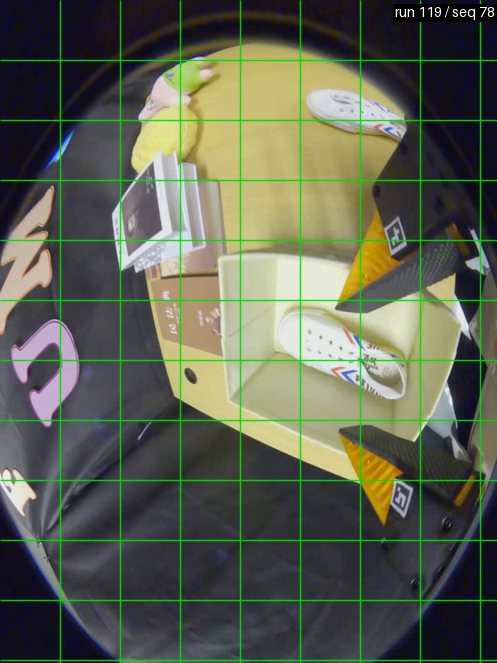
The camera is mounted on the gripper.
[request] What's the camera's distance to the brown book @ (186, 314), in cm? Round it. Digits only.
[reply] 50
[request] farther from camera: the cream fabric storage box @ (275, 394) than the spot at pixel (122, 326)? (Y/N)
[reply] N
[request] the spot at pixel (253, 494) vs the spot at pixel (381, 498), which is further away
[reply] spot at pixel (253, 494)
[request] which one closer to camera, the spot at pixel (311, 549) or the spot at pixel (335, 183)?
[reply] spot at pixel (335, 183)
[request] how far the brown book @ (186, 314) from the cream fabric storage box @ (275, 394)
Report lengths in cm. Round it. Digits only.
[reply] 31
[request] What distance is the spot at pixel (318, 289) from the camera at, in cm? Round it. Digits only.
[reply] 32
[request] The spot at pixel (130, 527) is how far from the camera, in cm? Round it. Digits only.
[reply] 44
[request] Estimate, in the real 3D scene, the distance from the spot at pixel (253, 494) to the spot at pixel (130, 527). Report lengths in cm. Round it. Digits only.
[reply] 54
